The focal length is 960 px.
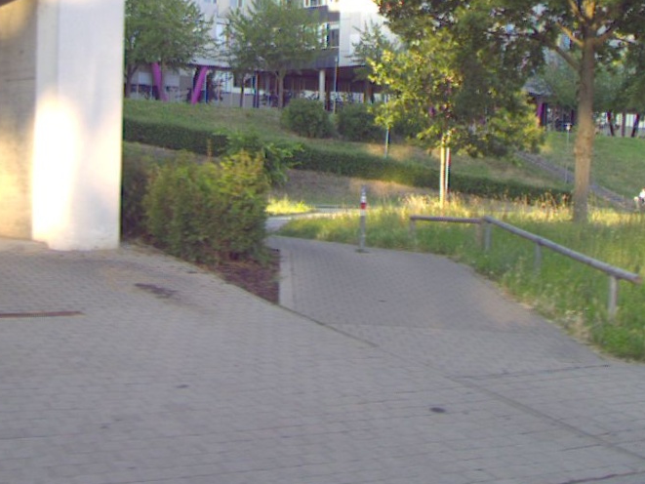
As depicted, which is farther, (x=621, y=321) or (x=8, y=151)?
(x=8, y=151)

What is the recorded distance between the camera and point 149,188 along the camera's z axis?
1317 cm

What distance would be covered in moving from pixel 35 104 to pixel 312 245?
14.5 feet

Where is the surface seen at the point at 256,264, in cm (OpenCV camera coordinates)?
(-83, 27, 1184)

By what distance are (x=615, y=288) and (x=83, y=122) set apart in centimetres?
689

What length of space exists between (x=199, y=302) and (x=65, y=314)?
59.9 inches

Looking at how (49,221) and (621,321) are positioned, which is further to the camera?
(49,221)

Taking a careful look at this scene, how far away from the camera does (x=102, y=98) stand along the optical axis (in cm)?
1267

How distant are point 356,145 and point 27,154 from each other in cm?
4753

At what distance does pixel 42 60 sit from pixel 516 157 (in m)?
63.4

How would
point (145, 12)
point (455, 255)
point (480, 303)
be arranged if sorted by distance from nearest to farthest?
point (480, 303)
point (455, 255)
point (145, 12)

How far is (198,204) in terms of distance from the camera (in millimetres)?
12321

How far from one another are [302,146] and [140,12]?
18313mm

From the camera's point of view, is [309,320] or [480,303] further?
[480,303]

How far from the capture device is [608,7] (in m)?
19.7

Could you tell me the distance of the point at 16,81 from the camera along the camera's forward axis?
42.1 ft

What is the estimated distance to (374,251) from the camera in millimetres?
13840

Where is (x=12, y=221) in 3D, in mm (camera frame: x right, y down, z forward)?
(-4317, -264, 13012)

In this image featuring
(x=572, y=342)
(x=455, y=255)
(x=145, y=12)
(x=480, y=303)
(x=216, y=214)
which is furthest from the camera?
(x=145, y=12)

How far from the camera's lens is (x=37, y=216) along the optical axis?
41.3 feet

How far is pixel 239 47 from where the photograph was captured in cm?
7242

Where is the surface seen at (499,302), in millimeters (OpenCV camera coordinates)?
(1848, 609, 10405)

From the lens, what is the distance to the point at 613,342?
8.65 meters
